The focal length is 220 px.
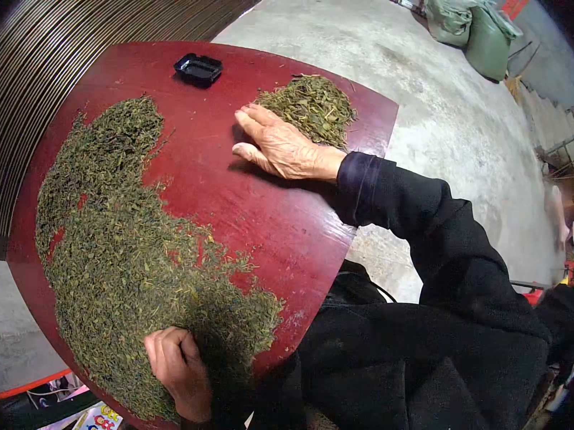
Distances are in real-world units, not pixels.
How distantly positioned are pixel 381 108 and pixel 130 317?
53.2 centimetres

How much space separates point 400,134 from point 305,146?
0.97 m

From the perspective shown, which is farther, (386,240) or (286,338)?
(386,240)

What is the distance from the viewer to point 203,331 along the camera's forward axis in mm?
265

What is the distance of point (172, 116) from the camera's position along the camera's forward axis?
1.090ft

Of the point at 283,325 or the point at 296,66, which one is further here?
the point at 296,66

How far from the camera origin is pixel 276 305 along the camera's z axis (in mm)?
284

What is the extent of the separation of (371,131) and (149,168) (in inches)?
14.79

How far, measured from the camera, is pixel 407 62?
43.29 inches

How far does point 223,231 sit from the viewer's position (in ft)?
0.99

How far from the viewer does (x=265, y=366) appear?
0.873ft

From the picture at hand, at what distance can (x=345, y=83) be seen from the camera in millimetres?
345

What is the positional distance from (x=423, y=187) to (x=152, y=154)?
41.0 centimetres

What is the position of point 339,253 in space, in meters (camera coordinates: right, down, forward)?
(0.074, 0.053, 0.298)

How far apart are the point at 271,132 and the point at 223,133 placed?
4.29 inches

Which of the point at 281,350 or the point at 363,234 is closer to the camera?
the point at 281,350

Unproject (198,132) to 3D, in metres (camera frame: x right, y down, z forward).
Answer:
(-0.147, -0.138, 0.328)

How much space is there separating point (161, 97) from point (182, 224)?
0.26 metres

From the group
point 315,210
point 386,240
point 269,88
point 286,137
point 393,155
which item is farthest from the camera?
point 393,155

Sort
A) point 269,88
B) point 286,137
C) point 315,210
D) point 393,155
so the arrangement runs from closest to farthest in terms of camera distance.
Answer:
point 286,137
point 315,210
point 269,88
point 393,155

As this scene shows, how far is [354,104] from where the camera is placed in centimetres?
33.6

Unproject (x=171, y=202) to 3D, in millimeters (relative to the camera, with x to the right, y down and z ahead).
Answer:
(-178, -20, 306)

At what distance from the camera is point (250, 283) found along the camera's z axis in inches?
11.50
